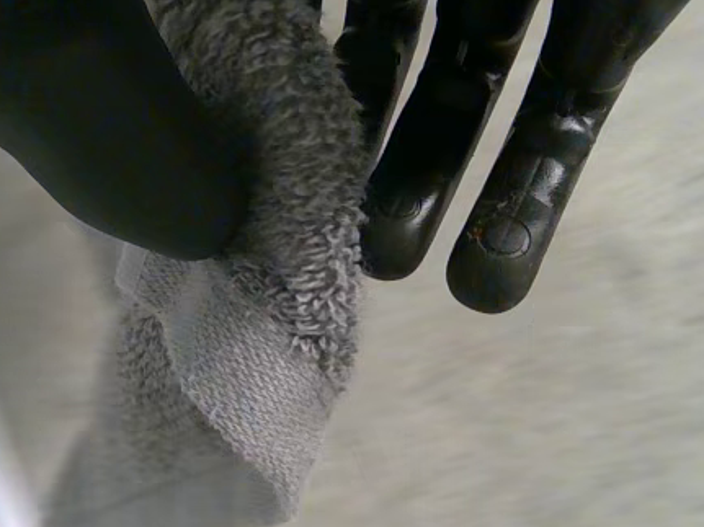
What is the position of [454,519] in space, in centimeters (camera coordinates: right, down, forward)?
(8.3, 20.9, 52.2)

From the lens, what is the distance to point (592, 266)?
0.56 meters

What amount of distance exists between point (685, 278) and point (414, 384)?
0.24 metres

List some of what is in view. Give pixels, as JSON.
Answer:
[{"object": "towel", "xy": [250, 317]}]

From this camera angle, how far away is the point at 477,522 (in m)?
0.52

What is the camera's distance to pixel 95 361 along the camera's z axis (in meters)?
0.56

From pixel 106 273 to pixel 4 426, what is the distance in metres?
0.17

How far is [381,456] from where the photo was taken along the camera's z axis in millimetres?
534

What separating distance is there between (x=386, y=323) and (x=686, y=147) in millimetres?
296

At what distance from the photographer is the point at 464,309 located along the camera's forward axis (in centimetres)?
55.5

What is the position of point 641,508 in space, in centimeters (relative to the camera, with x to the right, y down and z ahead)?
(22.7, 19.4, 51.8)

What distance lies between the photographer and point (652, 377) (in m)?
0.54

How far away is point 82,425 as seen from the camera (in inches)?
21.47

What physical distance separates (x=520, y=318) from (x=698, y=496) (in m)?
0.19

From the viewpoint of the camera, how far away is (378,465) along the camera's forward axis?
533 mm
